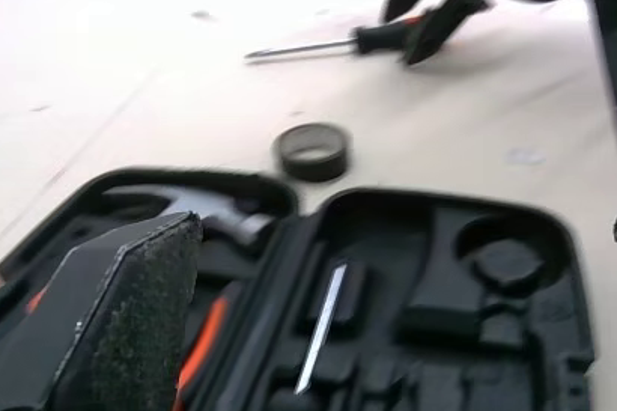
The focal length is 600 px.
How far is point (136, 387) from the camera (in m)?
0.071
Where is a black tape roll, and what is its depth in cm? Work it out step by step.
Location: (312, 152)
Opposite edges: (276, 152), (349, 152)
Apparent span = 349 - 276 = 73 px
Real span ≈ 4.8 cm
Depth = focal length × real span / apparent span = 600 × 4.8 / 73 = 39.5 cm
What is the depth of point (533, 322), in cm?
26.9
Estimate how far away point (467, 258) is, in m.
0.314
